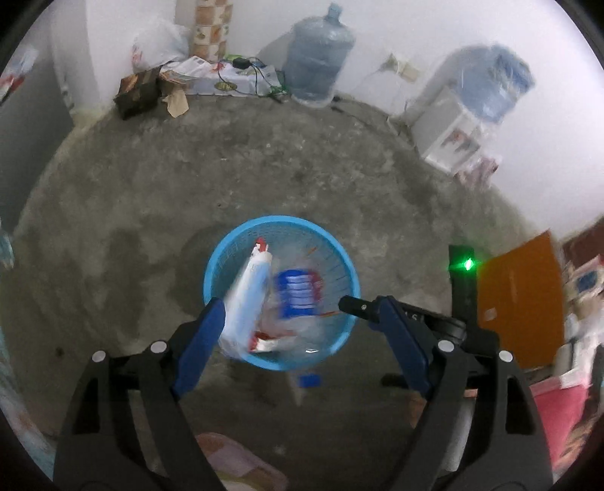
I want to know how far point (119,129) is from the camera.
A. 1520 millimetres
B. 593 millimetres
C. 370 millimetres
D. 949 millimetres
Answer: B
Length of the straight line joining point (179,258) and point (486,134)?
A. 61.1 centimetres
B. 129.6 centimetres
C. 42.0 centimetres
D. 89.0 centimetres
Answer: B
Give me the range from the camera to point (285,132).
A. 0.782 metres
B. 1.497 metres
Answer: A
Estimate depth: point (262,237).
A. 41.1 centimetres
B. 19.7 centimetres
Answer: A
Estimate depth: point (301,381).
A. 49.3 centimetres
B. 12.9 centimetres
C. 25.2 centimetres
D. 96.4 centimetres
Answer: A
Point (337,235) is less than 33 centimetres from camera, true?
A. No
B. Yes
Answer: A
